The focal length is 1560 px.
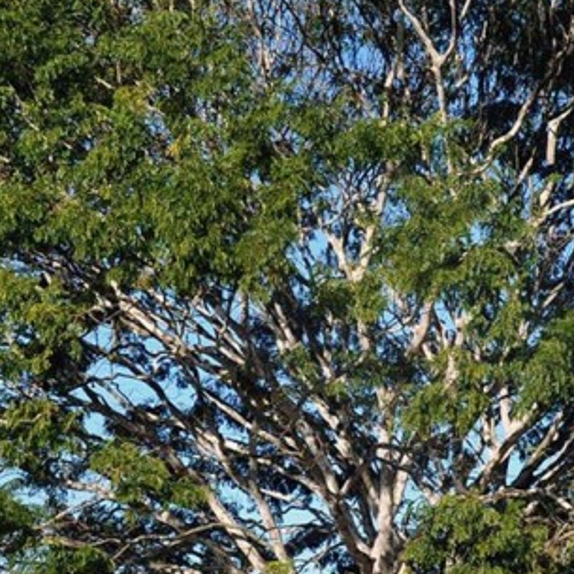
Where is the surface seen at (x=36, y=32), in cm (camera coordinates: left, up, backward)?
(260, 265, -1666)

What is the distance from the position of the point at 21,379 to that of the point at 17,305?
82cm

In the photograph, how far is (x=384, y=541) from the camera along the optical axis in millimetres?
18244

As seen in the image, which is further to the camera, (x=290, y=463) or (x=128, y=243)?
(x=290, y=463)

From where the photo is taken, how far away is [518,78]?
1936 cm

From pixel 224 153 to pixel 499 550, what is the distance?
16.2 ft

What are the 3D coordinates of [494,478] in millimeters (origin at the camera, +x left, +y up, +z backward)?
(-2464, -2288, -18362)

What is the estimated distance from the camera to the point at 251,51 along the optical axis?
61.3ft

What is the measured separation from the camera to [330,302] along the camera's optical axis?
1647cm

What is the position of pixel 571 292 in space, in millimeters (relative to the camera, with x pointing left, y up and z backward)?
(-3518, -66, -19098)

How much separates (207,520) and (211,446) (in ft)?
2.91

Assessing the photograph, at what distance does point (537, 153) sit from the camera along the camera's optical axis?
63.8 ft

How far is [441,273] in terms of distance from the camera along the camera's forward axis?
15494mm

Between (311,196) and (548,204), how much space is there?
378 cm

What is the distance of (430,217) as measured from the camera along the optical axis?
15777 mm

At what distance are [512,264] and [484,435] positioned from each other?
3.54 m

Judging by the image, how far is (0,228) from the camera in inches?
628

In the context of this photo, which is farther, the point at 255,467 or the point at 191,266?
the point at 255,467

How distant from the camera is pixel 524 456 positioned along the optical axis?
759 inches

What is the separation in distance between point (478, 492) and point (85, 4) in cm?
695

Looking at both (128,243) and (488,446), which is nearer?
(128,243)
